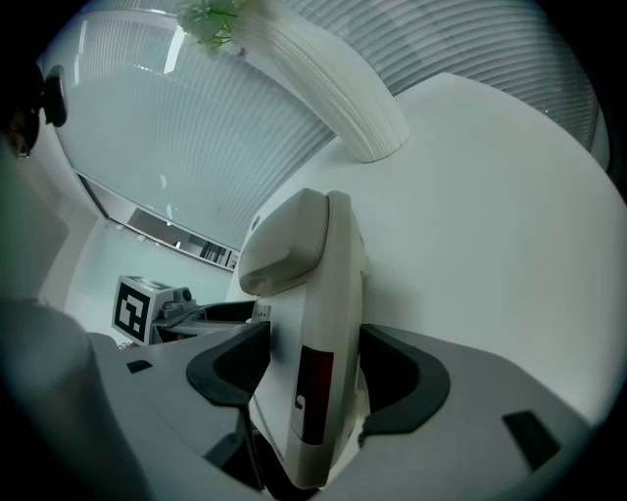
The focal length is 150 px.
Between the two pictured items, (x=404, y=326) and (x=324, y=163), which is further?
(x=324, y=163)

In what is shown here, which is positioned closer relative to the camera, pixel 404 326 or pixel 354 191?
pixel 404 326

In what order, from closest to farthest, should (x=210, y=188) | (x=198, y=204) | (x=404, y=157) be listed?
1. (x=404, y=157)
2. (x=210, y=188)
3. (x=198, y=204)

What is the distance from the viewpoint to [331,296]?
0.065 metres

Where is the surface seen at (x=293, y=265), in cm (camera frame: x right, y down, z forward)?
(-1.0, 0.8, 7.2)

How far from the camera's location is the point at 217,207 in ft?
2.118

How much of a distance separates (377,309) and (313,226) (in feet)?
0.276

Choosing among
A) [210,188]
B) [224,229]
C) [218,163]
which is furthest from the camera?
[224,229]

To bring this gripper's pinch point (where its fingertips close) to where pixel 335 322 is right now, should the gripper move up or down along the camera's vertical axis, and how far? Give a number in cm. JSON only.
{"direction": "up", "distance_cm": 2.0}

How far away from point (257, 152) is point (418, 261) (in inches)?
20.35

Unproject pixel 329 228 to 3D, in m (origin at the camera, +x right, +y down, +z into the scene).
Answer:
(0.008, -0.011, 0.074)

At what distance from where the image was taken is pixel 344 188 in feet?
0.664

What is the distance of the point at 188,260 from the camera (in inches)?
57.72

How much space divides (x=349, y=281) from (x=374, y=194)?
126mm

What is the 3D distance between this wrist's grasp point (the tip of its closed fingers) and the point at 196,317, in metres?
0.161

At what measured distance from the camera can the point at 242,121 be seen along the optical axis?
1.051 ft

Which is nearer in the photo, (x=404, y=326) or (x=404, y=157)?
(x=404, y=326)

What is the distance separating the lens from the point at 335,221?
0.075 m

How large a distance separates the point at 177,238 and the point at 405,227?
8.479 feet

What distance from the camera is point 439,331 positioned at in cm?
6.8

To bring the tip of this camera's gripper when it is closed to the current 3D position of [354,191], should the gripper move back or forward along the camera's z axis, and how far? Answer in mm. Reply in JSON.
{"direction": "forward", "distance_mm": 77}

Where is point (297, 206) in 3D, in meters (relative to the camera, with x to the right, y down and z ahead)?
(-0.009, -0.022, 0.074)

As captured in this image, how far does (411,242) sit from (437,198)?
0.143 ft

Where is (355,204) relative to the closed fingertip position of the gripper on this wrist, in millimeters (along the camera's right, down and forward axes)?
(57, -109, 66)

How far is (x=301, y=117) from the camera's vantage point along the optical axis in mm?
313

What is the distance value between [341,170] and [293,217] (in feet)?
0.665

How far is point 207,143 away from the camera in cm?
36.6
